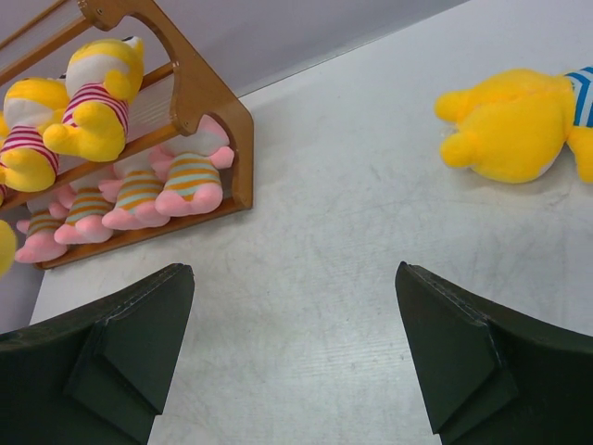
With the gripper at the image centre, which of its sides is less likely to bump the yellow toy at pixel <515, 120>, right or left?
left
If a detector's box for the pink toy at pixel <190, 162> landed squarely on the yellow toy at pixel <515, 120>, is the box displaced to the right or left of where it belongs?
right
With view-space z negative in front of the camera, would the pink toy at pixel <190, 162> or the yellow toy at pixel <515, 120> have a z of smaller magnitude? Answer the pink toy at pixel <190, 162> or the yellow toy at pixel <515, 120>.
the yellow toy
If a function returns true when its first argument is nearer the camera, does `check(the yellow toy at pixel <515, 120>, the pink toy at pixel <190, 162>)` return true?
yes
